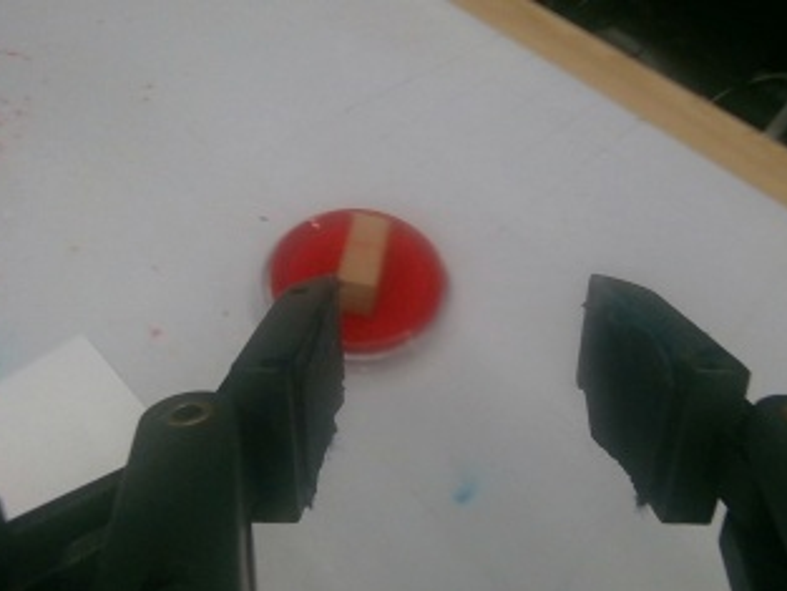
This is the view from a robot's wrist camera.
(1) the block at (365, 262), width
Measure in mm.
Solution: 17
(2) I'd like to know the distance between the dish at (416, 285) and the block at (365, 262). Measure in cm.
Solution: 3.2
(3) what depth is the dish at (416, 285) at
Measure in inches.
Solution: 9.4
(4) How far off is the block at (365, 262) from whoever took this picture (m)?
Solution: 0.216
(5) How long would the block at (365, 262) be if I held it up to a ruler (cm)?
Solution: 4.3
